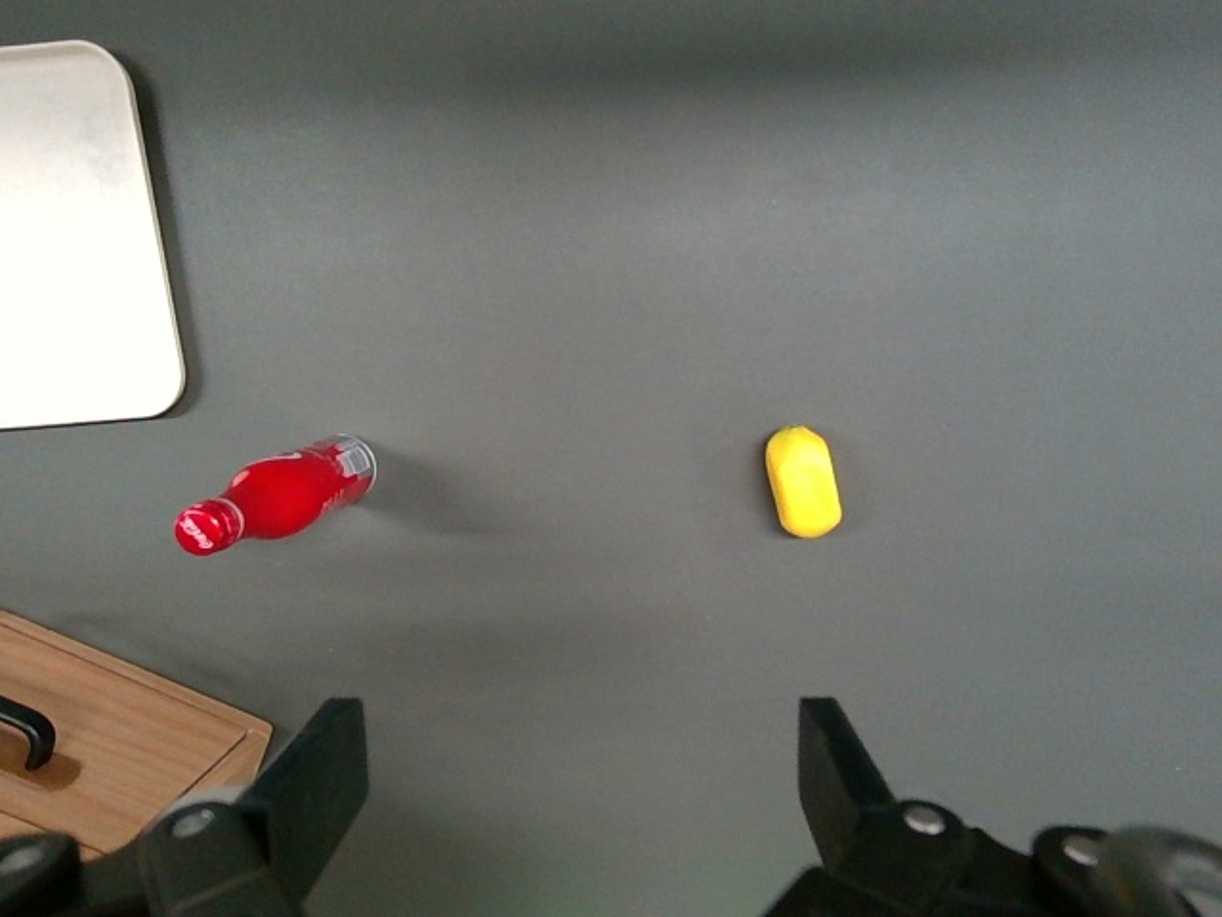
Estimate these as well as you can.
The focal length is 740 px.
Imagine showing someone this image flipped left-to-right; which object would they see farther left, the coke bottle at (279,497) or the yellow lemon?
the yellow lemon

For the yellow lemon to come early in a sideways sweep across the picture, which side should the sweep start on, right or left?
right

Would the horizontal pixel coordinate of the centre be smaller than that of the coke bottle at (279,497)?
no

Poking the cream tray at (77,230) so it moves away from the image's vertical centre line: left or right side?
right

